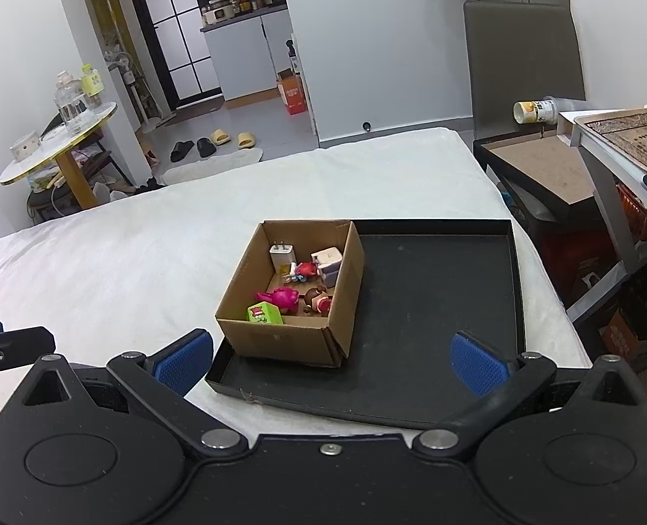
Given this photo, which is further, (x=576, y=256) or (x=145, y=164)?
(x=145, y=164)

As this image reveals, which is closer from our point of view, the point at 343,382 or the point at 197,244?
the point at 343,382

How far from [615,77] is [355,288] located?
0.940 m

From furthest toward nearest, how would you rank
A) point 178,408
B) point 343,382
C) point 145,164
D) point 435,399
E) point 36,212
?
point 145,164
point 36,212
point 343,382
point 435,399
point 178,408

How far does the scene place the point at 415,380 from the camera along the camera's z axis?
0.448 metres

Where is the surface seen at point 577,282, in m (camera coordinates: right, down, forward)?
(0.641, 0.060, 0.780)

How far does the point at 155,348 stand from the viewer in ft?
1.877

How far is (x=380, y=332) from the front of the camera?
0.514 meters

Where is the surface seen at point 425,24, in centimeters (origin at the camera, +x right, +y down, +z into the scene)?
(49.6, -115.3, 148.8)

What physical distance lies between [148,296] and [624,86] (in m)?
1.271

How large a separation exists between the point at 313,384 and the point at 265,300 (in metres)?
0.152

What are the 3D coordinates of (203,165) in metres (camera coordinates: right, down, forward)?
(-0.733, -0.584, 2.131)

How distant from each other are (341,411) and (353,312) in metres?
0.146

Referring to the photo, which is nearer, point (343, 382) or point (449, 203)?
point (343, 382)

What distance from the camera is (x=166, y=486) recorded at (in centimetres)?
4.5

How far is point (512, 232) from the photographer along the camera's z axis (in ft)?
1.776

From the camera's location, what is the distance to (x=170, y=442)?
0.055m

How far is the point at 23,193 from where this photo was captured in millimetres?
1501

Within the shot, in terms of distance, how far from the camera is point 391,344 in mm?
495

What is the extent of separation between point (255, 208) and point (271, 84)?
2.387 m

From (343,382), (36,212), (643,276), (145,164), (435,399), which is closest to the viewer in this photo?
(435,399)

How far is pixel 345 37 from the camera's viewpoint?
1572 millimetres

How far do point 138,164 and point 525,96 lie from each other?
2078 millimetres
